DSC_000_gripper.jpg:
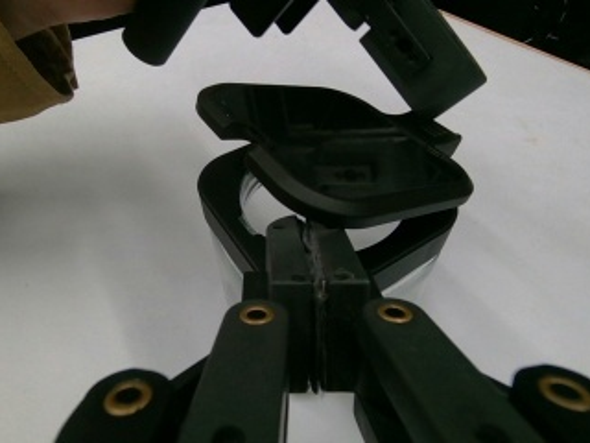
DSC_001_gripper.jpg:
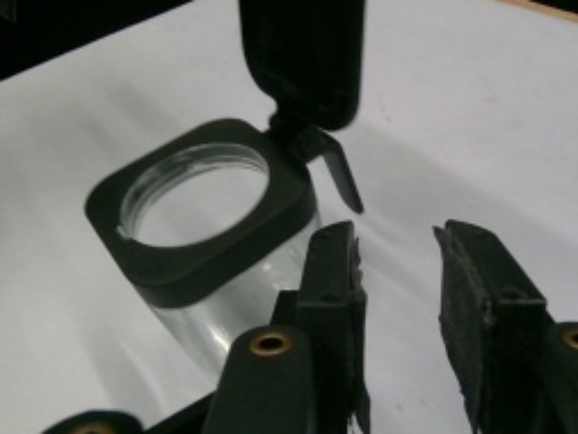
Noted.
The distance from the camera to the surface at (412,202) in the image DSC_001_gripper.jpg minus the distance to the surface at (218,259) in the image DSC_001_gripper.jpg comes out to 10.7 centimetres.
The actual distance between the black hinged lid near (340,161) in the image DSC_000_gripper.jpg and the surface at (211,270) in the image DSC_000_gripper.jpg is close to 10.1 centimetres.
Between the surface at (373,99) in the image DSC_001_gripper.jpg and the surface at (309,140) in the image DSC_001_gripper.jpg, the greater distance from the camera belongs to the surface at (373,99) in the image DSC_001_gripper.jpg.
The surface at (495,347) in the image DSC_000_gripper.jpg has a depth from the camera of 18.8 centimetres.
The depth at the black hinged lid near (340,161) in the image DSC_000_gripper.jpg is 15.1 centimetres.
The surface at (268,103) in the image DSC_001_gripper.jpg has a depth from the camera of 37.8 centimetres.
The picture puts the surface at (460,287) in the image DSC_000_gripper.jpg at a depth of 20.9 centimetres.
